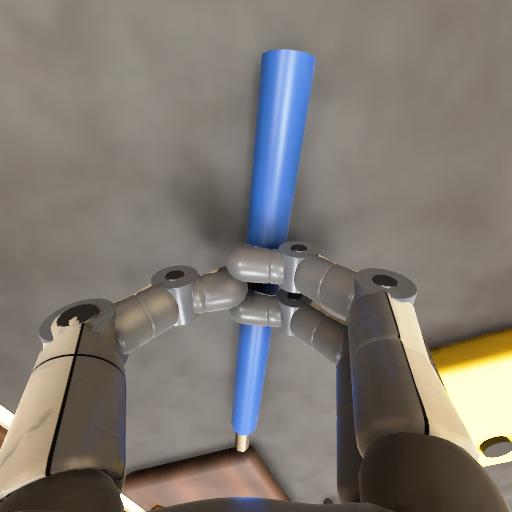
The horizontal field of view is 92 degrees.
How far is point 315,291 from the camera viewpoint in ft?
0.29

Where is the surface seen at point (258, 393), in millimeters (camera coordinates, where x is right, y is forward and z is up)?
(2, 161, -89)

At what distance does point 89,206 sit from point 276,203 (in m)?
0.09

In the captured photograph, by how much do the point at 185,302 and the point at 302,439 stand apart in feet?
0.66

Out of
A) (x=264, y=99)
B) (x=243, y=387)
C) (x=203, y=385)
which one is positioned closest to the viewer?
(x=264, y=99)

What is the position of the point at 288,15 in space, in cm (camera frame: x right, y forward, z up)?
(1.2, 9.2, 8.9)

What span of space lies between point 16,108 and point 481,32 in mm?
187

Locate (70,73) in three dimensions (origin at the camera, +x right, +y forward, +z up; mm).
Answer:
(-73, 97, 71)

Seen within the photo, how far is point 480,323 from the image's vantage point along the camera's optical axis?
0.16 meters

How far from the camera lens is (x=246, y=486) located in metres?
0.22

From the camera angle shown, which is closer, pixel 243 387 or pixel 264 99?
pixel 264 99

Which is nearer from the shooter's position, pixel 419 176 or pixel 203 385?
pixel 419 176

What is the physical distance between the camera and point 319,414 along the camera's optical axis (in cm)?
20.3

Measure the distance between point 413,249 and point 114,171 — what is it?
0.16 m

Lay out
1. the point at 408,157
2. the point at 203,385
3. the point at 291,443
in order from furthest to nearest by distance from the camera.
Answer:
1. the point at 291,443
2. the point at 203,385
3. the point at 408,157

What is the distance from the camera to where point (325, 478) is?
0.25 meters

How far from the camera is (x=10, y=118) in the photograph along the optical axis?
103 mm

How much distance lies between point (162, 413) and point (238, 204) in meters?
0.18

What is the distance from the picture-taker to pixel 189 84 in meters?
0.10

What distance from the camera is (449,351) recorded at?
0.536 ft

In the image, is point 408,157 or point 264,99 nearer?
point 264,99

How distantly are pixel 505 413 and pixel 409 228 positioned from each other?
161mm

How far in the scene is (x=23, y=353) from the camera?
0.531 feet
